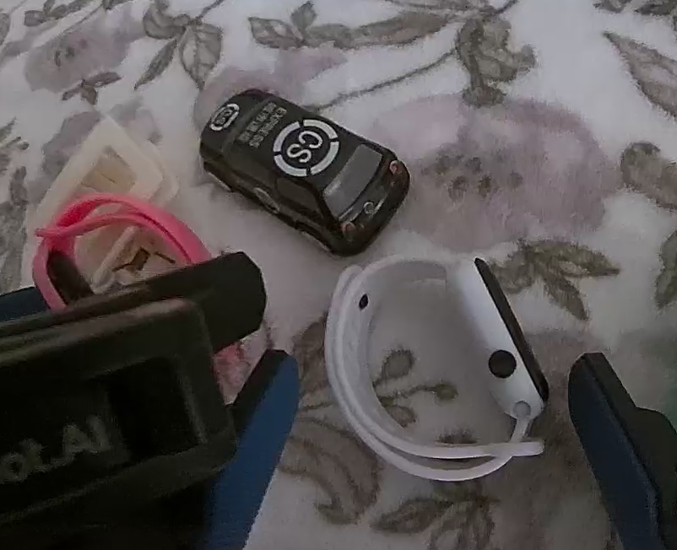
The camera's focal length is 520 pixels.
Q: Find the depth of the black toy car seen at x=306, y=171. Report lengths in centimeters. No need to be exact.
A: 13 cm.
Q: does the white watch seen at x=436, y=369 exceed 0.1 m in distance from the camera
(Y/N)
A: Y.
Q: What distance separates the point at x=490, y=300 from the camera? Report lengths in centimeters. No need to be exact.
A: 11 cm.
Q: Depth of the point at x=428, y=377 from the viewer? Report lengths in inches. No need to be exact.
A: 5 in.
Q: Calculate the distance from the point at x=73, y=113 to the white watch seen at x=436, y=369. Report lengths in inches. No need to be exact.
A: 8 in.
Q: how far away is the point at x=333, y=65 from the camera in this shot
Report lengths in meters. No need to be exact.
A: 0.18 m.
